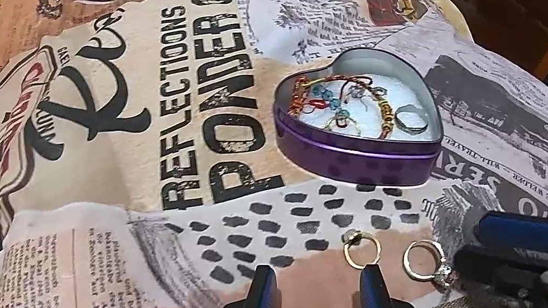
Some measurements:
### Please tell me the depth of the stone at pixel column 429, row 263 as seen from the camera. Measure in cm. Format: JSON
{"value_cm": 16.4}

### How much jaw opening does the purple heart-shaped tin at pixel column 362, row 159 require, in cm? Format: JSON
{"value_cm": 9.7}

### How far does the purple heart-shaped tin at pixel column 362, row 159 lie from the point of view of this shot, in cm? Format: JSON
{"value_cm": 17.6}

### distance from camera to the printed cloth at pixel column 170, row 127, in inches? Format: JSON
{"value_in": 7.6}

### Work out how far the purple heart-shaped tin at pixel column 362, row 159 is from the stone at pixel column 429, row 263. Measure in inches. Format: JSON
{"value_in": 2.6}

